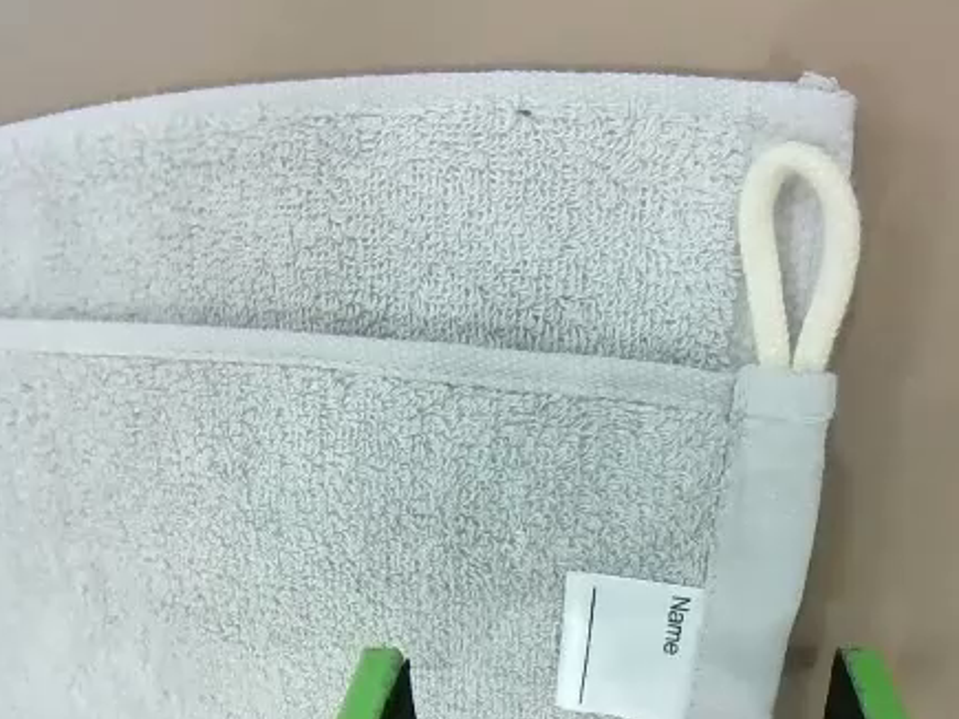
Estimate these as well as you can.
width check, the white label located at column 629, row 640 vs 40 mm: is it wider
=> nope
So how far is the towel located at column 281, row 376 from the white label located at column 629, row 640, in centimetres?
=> 8.8 cm
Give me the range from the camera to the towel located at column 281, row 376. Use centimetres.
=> 15.0 cm
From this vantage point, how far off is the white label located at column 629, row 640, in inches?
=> 6.3 in
